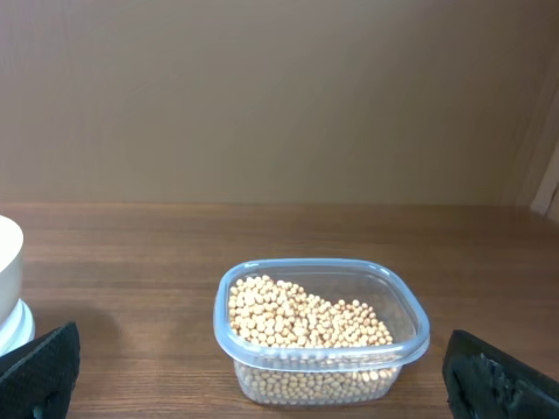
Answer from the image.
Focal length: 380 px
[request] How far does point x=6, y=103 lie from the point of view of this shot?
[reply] 0.525 m
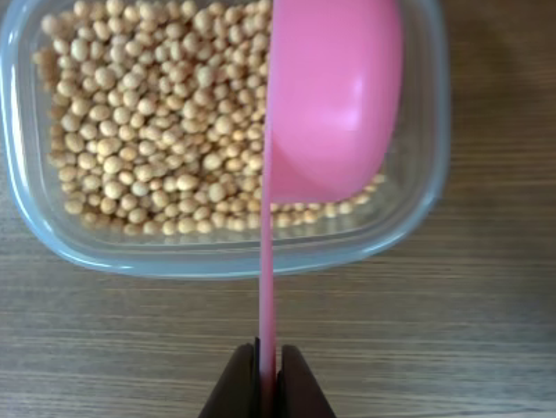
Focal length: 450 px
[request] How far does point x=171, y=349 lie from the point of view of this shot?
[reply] 0.241 m
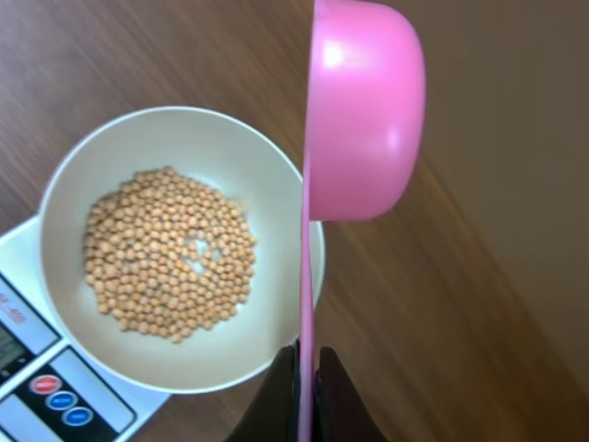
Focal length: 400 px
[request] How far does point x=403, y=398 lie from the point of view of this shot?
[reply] 0.414 m
